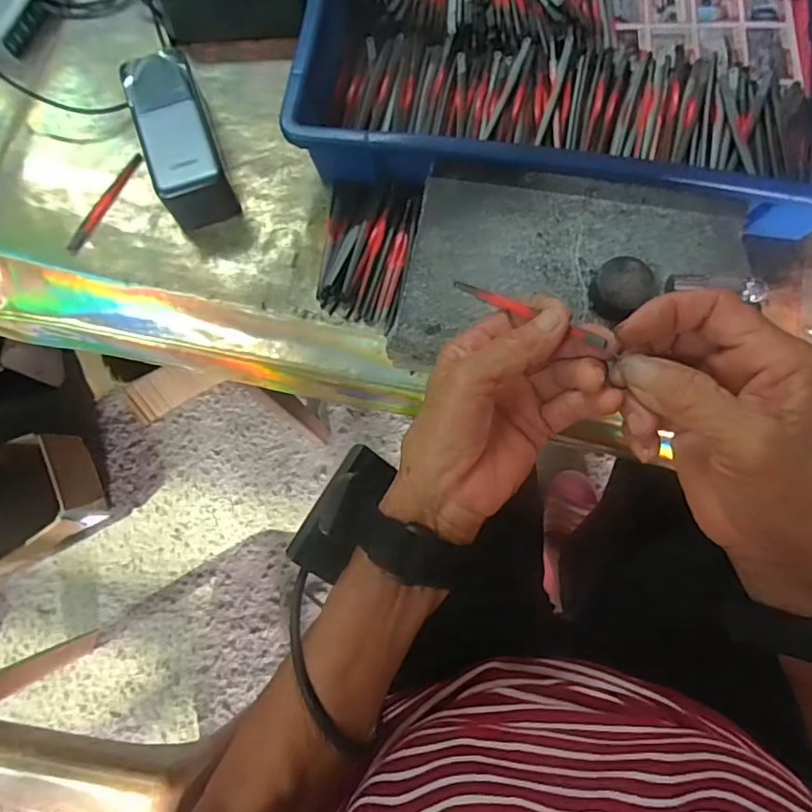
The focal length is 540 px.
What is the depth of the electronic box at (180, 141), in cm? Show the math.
Edges: (147, 55), (208, 227)
Physical span ≈ 14.8 cm
Apparent span = √((208 − 147)² + (227 − 55)²) = 182 px
Depth = focal length × physical span / apparent span = 540 × 14.8 / 182 = 43.9 cm
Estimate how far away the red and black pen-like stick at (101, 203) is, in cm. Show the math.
Edges: (139, 153), (70, 251)
Physical span ≈ 10.2 cm
Apparent span = √((139 − 70)² + (251 − 153)²) = 120 px
Depth = focal length × physical span / apparent span = 540 × 10.2 / 120 = 45.9 cm
